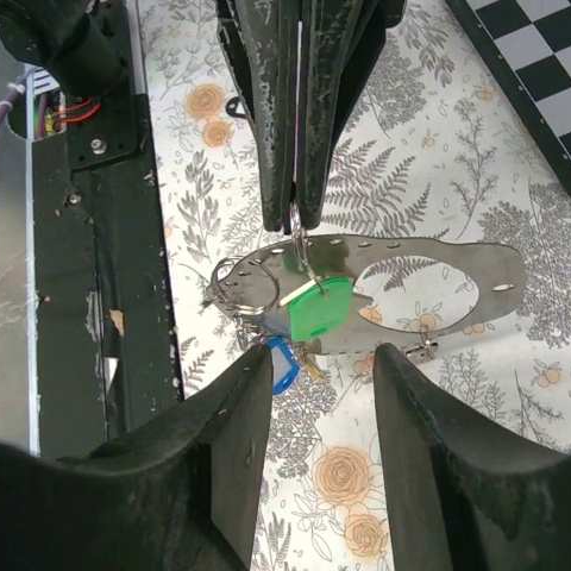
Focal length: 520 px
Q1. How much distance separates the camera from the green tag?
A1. roughly 16.6 centimeters

